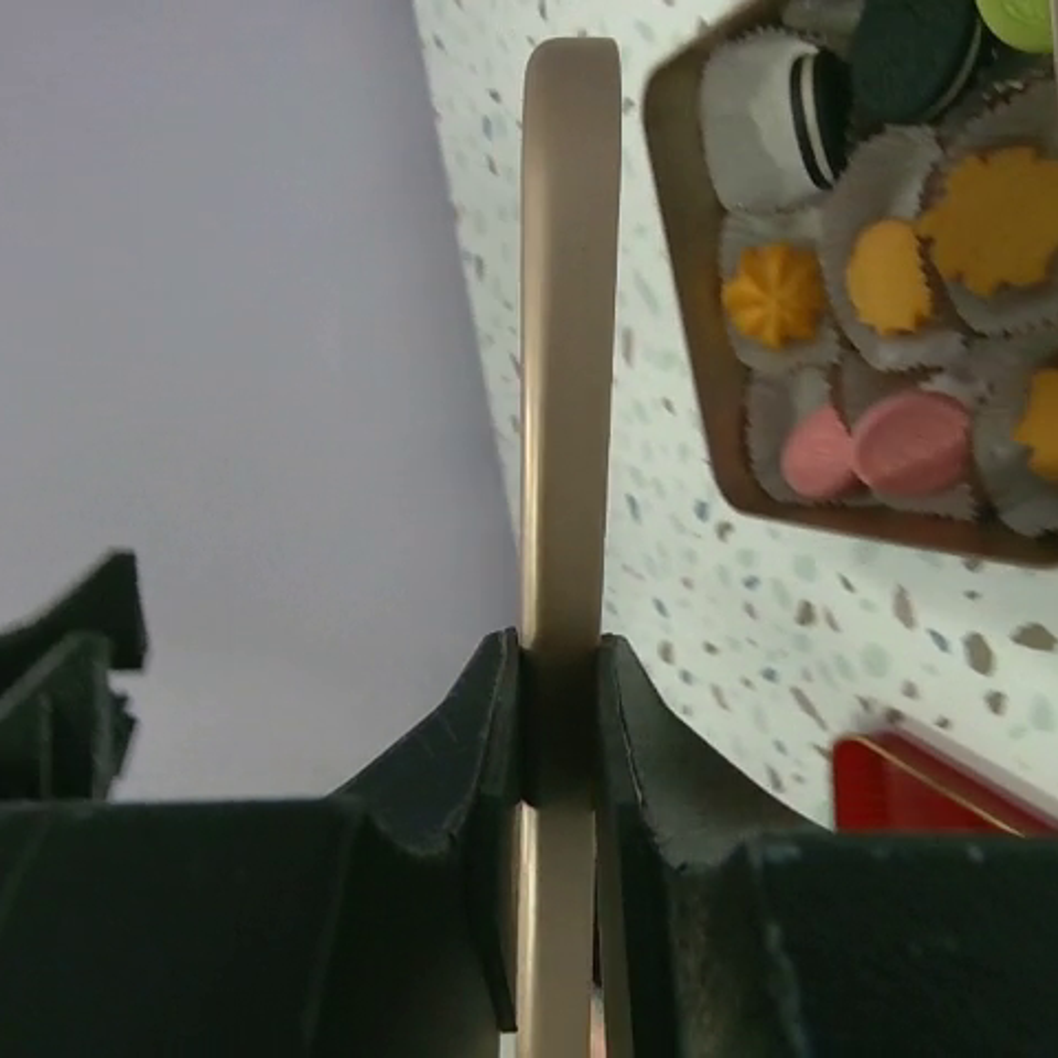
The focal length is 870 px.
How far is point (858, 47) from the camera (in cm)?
26.9
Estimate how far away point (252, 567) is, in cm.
80.2
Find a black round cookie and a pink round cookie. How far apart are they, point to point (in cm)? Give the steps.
Black round cookie: pixel (915, 49), depth ≈ 25.2 cm
Pink round cookie: pixel (915, 435), depth ≈ 30.4 cm
Offset across the image ≈ 10.9 cm
Depth offset = 30.4 − 25.2 = 5.2 cm
Total distance = √(offset across the image² + depth offset²) = √(10.9² + 5.2²) = 12.1 cm
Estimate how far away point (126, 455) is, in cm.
72.4
